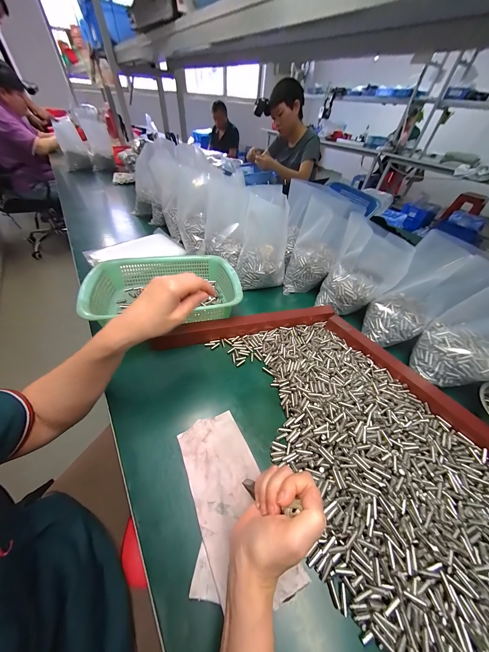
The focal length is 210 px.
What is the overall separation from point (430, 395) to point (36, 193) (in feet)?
8.765

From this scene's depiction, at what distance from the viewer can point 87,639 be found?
0.769 feet

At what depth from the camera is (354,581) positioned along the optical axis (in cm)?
21.0

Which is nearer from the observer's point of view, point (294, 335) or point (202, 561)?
point (202, 561)

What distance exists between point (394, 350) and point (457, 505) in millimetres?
273

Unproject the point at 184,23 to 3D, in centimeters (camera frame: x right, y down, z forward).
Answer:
(-14.8, -74.7, 50.8)

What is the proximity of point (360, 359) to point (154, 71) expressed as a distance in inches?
69.01

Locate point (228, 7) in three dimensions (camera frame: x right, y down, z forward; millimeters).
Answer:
(-30, -616, 398)

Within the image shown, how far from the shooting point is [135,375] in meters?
0.328

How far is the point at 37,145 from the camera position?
1376mm

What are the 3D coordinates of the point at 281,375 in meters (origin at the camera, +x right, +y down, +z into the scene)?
(0.067, 0.090, 0.375)

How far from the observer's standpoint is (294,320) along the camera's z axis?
1.526ft

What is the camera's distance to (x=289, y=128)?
1180 mm

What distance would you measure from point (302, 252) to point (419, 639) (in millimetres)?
592

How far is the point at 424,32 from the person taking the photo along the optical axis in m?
0.387

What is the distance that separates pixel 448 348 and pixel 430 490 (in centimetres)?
22.4

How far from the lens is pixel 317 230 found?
46.9 centimetres

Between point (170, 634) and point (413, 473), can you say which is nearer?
point (170, 634)

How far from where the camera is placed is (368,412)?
0.319 m

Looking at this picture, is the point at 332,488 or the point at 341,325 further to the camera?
the point at 341,325

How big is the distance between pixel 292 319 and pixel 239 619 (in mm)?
400

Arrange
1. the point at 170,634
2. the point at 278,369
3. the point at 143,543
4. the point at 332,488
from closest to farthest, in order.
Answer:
the point at 170,634 < the point at 143,543 < the point at 332,488 < the point at 278,369

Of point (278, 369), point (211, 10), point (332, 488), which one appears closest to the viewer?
point (332, 488)
